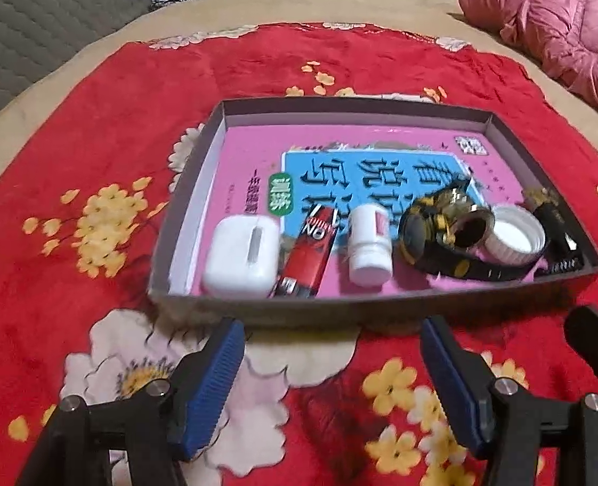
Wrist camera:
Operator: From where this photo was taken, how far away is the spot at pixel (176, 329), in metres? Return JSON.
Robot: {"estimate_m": 0.181}
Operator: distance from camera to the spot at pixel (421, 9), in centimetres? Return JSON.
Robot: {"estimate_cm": 84.9}
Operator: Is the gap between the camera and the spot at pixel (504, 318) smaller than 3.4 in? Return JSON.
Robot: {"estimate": false}
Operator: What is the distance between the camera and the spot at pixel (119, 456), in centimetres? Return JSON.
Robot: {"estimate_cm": 12.6}
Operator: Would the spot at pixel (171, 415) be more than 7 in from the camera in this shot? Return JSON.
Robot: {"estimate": false}
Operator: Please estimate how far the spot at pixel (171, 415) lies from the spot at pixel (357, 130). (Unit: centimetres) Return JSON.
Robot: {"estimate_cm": 30.3}
